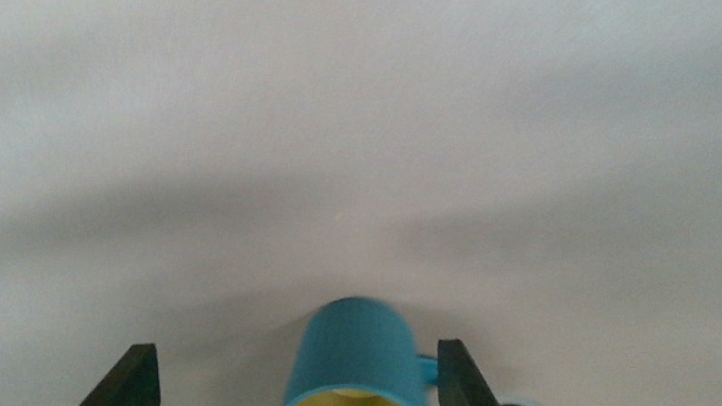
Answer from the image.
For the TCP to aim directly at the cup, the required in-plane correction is 1 in right and 4 in down.
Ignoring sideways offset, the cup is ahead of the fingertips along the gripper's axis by 5 in.
